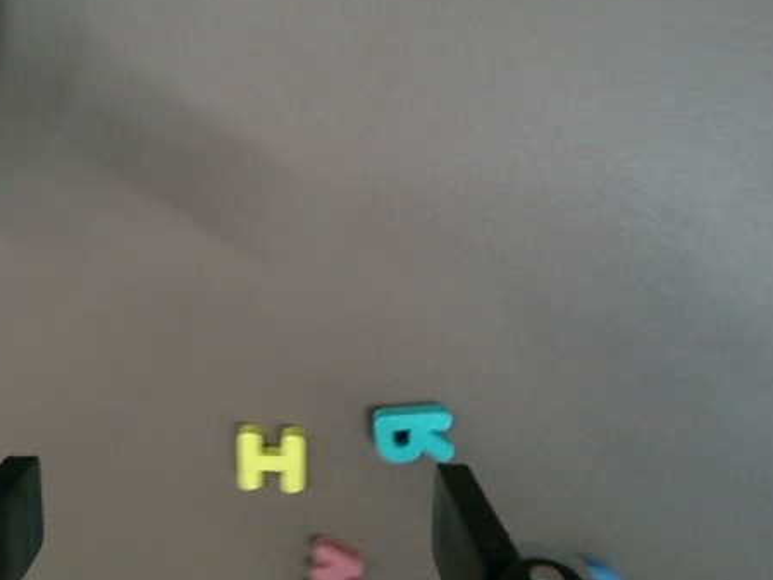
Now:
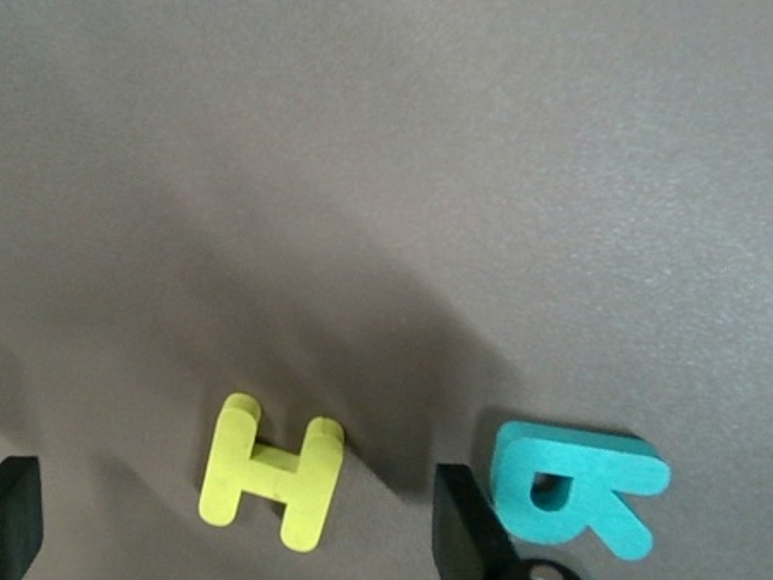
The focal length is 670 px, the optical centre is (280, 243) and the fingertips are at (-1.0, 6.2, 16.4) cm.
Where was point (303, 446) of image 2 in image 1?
[285, 442]
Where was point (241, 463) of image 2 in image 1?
[256, 458]
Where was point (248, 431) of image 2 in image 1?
[255, 442]
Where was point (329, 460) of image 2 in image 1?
[297, 446]
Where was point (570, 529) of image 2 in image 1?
[414, 454]
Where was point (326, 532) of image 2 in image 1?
[307, 481]
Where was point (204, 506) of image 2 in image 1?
[239, 482]
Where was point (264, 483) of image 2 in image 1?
[268, 464]
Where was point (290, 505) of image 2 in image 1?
[283, 472]
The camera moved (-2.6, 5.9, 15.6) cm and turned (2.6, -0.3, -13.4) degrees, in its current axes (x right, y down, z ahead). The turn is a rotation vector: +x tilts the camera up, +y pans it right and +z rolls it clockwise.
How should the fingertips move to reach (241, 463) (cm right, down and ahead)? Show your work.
Same point in image 1: (256, 458)
Lens distortion: small, but the point shifts too little to triangulate reliably
Estimated depth ≈ 15.4 cm
Right of the camera = (x − centre x) × depth ÷ focal length = (241 − 280) × 15.4 ÷ 670 = -0.9 cm
Down from the camera = (y − centre y) × depth ÷ focal length = (463 − 243) × 15.4 ÷ 670 = 5.1 cm
Offset = (right, down, depth) − fingertips = (-0.9, 5.1, 15.4) − (-1.0, 6.2, 16.4) = (0.1, -1.1, -1.0) cm
Would the fingertips close on that exact spot? maybe
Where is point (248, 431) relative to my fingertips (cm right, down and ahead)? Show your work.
Same point in image 1: (255, 442)
Lens distortion: small
Without the rotation = (255, 442) rotated by (-2.6, 0.3, 13.4) degrees = (209, 464)
Shift in x = 209 − 248 = -39 px
Pixels from centre = 209 − 280 = -71 px
Depth = (focal length × move right − pixels from centre × move ahead) ÷ shift = (670 × (-2.6) − (-71) × 15.6) ÷ (-39) = (-1742 − (-1107.6)) ÷ (-39) = -634.4 ÷ (-39) = 16.3 cm
Right of the camera = (x − centre x) × depth ÷ focal length = (248 − 280) × 16.3 ÷ 670 = -0.8 cm
Down from the camera = (y − centre y) × depth ÷ focal length = (431 − 243) × 16.3 ÷ 670 = 4.6 cm
Offset = (right, down, depth) − fingertips = (-0.8, 4.6, 16.3) − (-1.0, 6.2, 16.4) = (0.2, -1.6, -0.1) cm
Would the fingertips close on that exact spot? maybe
